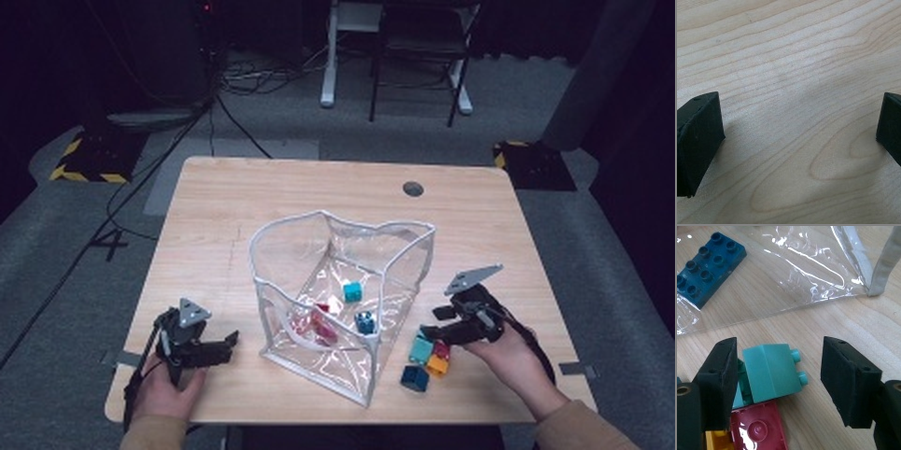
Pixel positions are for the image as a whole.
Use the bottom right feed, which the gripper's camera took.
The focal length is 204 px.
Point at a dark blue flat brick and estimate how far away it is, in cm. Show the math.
Pixel: (708, 268)
Edges: (683, 297), (732, 240)
Size in pixels = sqrt((732 - 683)^2 + (297 - 240)^2) = 75 px
Physical size: about 6.2 cm
Distance = focal length * physical size / size in pixels = 204 * 6.2 / 75 = 16.9 cm
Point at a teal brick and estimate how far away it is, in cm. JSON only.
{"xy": [771, 370], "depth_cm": 11.6}
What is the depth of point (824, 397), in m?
0.137
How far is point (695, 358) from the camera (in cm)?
15.6
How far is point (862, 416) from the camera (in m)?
0.073
